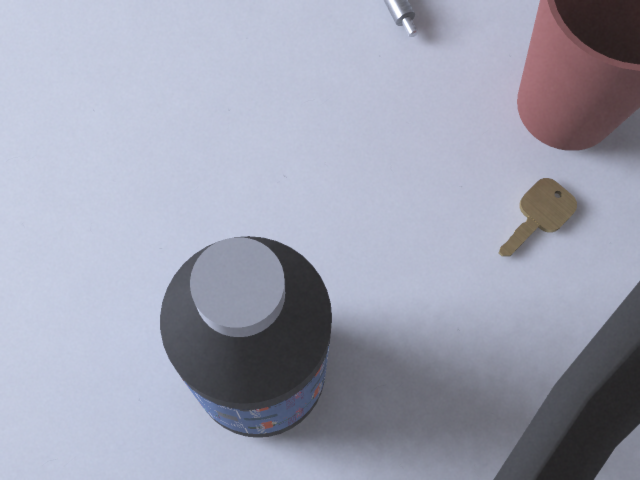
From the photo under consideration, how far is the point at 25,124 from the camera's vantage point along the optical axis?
45.5 centimetres

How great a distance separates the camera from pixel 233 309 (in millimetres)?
271

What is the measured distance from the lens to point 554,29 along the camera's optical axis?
0.369 metres

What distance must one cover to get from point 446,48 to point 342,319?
0.541 feet

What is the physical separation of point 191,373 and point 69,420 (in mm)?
129

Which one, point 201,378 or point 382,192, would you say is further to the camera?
point 382,192

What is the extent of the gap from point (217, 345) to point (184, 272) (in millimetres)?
37

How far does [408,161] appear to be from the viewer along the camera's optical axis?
1.483 feet

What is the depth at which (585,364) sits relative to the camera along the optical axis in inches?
6.28

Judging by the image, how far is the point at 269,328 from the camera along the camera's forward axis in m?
0.288

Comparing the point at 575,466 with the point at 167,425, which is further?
the point at 167,425

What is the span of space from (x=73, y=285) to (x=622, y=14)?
30.3cm

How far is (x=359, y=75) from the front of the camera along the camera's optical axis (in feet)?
1.538

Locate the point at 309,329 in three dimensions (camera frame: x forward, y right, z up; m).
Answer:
(0.304, -0.004, -0.032)

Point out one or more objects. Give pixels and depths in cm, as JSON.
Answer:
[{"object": "key", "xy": [541, 212], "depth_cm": 44.0}, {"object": "bottle", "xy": [249, 333], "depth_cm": 27.8}]

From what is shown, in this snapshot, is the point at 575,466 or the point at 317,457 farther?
the point at 317,457

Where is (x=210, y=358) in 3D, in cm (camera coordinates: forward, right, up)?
(29.5, -3.8, -4.1)

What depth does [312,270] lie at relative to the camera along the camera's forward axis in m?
0.320
